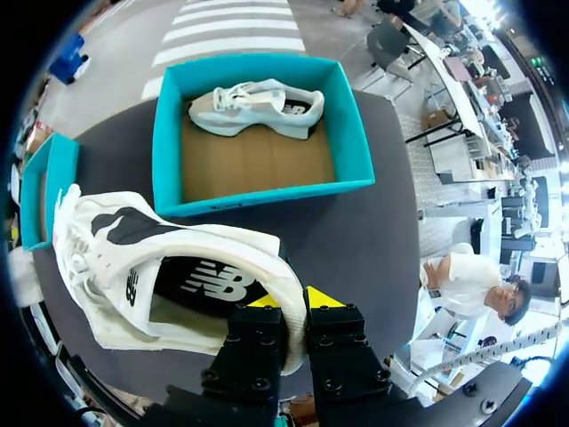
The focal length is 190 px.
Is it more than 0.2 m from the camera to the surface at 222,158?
Yes
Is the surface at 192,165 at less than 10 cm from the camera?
No
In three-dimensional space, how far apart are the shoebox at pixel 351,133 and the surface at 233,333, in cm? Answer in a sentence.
The surface at 233,333 lies at a distance from the shoebox at pixel 351,133 of about 38.2 cm.
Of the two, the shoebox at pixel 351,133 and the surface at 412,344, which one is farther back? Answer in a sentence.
Of the shoebox at pixel 351,133 and the surface at 412,344, the camera is farther from the surface at 412,344.
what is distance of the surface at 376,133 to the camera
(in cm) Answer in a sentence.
The camera sees the surface at 376,133 at a depth of 49.7 cm.
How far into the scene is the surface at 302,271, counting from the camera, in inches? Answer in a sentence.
From where the picture was taken, the surface at 302,271 is about 16.8 in away.
